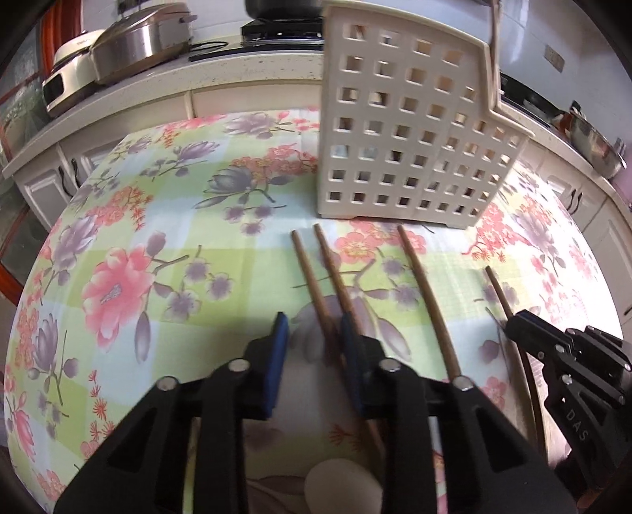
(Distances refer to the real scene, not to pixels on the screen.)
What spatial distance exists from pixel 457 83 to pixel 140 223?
0.822 ft

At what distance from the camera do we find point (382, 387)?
0.07 m

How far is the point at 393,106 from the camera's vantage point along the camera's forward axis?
0.348ft

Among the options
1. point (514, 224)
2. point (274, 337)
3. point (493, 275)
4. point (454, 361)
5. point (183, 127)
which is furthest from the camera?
point (183, 127)

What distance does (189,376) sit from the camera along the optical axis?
0.11 meters

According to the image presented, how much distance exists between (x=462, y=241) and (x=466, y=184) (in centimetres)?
5.4

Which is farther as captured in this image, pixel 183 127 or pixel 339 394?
pixel 183 127

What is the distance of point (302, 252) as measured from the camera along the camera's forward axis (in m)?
0.16

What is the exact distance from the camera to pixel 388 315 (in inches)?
5.43

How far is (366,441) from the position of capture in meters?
0.10

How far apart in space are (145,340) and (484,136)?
244mm

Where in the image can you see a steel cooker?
[142, 39]

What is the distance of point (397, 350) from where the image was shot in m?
0.12

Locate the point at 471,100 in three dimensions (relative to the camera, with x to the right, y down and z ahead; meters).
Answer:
(0.087, -0.089, 0.094)

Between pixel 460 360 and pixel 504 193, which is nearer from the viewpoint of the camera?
pixel 460 360

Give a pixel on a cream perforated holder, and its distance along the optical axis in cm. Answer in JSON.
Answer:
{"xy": [410, 130], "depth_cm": 11.7}

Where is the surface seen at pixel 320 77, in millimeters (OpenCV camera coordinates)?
(7, -245, 260)

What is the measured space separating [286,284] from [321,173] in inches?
2.84

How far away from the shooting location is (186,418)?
0.06m
